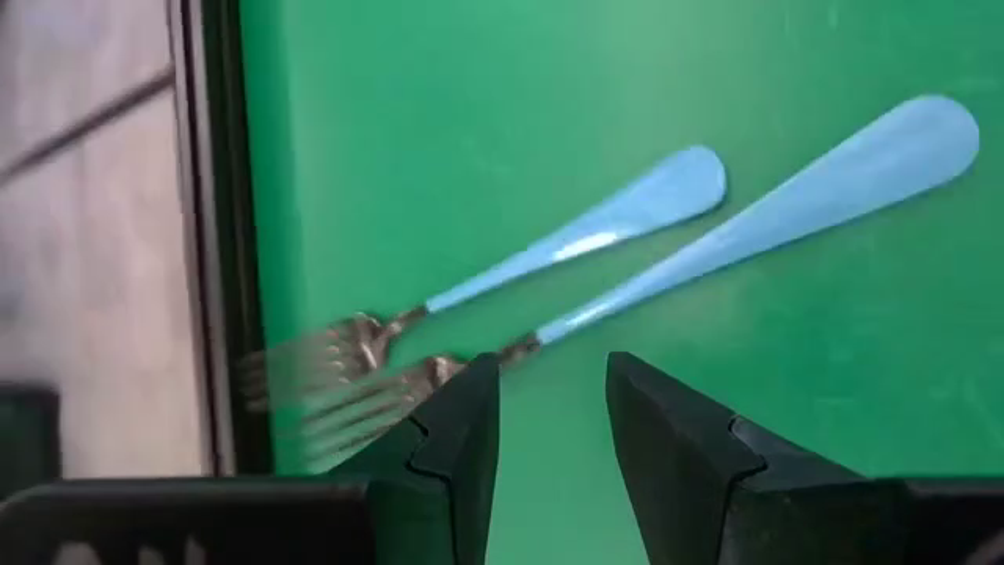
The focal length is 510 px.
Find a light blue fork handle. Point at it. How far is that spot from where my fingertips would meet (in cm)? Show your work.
Where the fingertips would meet: at (554, 376), depth ≈ 11.0 cm
Light blue fork handle: at (681, 189), depth ≈ 12.9 cm
Forward = object depth − fingertip depth = 12.9 − 11.0 = 1.9 cm
Right of the fingertips ≈ 3.4 cm
Down from the fingertips ≈ -4.4 cm
Distance = √(forward² + right² + down²) = √(1.9² + 3.4² + (-4.4)²) = 5.9 cm
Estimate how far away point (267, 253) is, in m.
0.20
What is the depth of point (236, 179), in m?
0.20
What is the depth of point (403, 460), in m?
0.06
